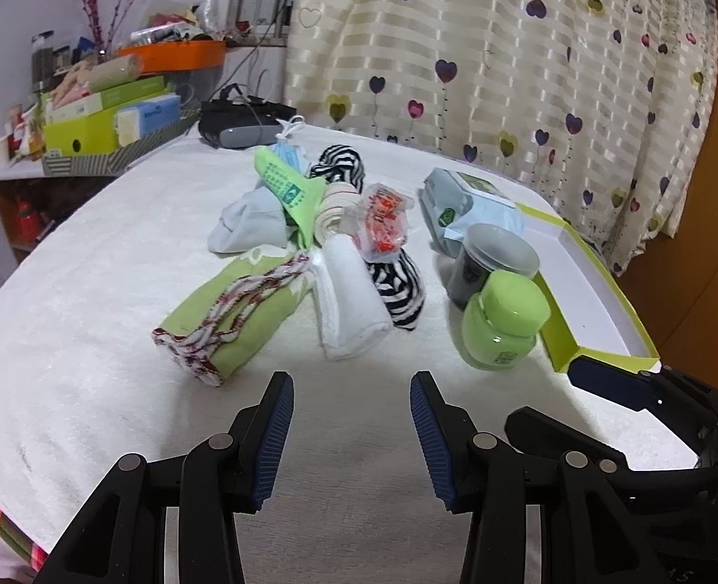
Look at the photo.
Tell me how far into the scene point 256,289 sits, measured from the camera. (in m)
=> around 0.188 metres
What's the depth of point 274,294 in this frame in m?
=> around 0.200 metres
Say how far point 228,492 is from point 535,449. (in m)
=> around 0.110 metres
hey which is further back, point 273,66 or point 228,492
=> point 273,66
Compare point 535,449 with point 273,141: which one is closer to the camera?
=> point 535,449
